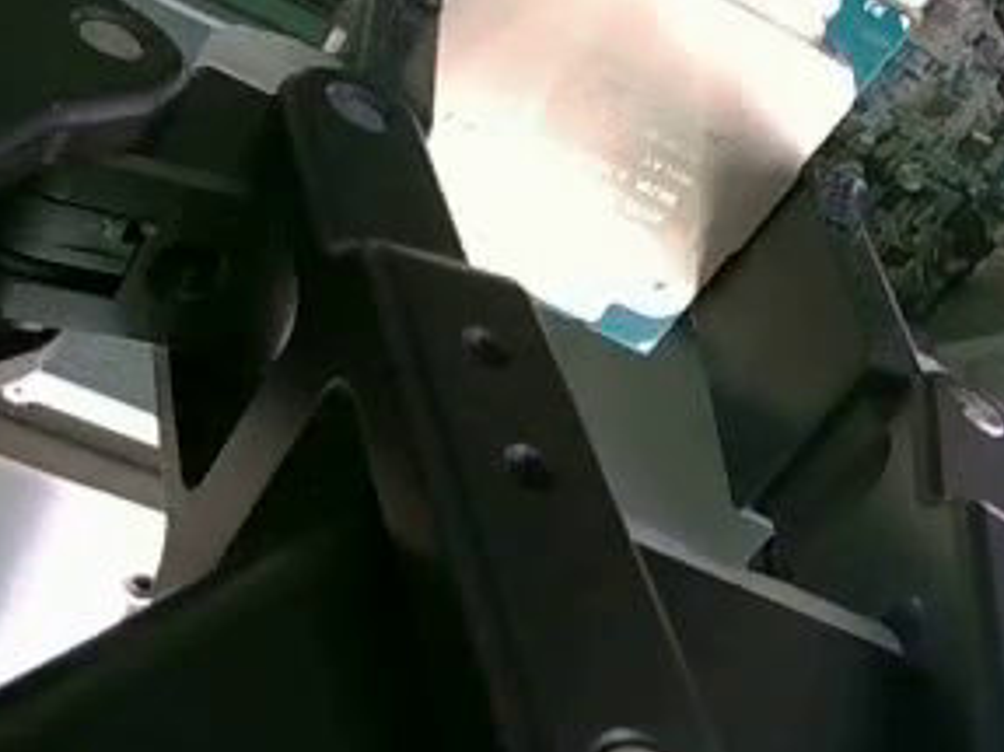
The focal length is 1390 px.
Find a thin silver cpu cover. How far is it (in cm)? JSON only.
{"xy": [641, 89], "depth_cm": 15.2}
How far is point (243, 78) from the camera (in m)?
0.120
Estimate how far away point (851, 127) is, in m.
0.358
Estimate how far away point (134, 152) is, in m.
0.105
